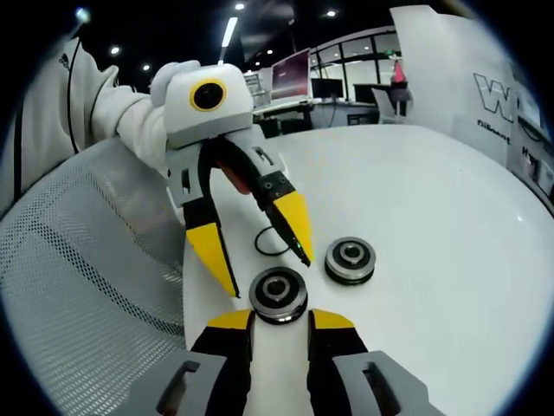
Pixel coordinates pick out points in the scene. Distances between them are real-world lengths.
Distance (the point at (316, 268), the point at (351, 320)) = 5.6 cm
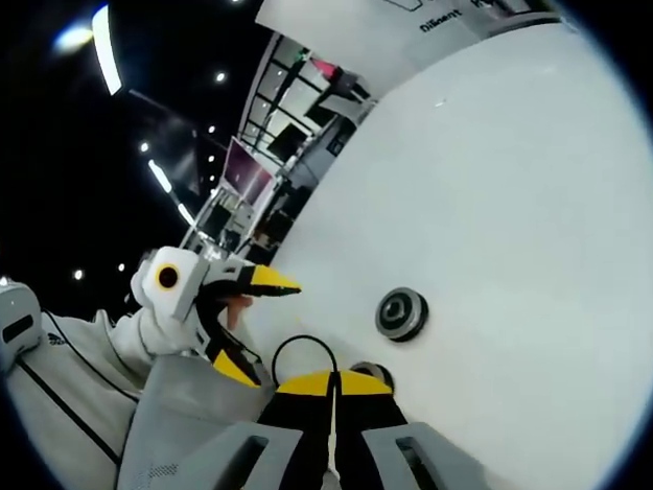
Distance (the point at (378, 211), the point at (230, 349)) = 25.4 cm
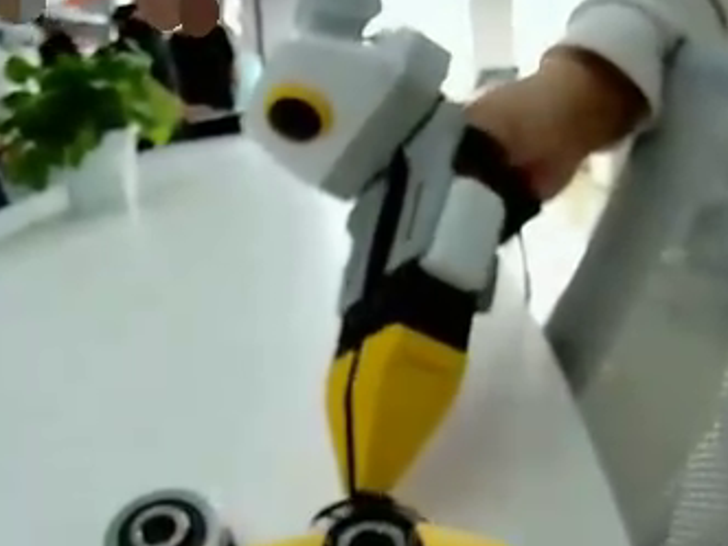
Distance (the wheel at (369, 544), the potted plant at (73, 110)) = 73.9 cm
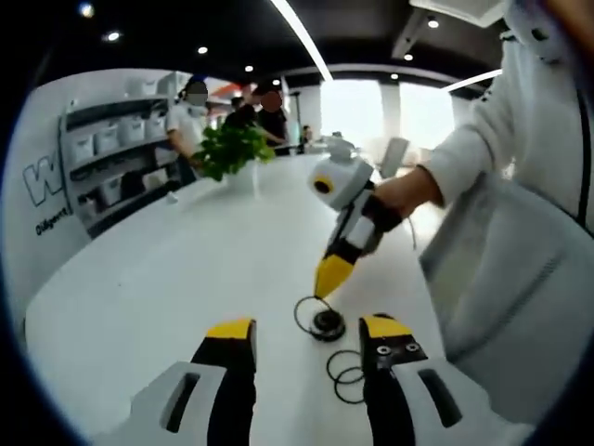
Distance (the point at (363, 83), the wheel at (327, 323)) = 547.1 cm
